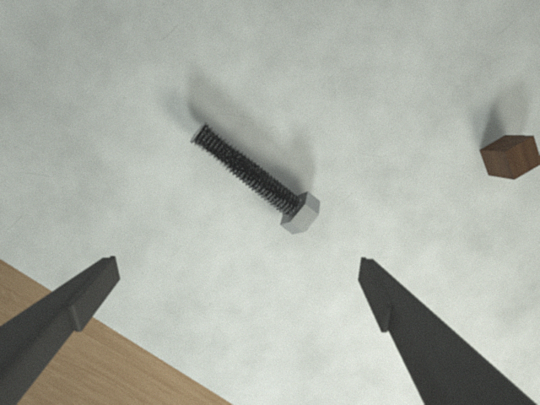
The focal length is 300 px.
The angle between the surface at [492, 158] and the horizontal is 90°.
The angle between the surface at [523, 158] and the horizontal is 0°.
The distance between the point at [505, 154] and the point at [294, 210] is 17.9 cm.
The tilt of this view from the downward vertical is 15°.
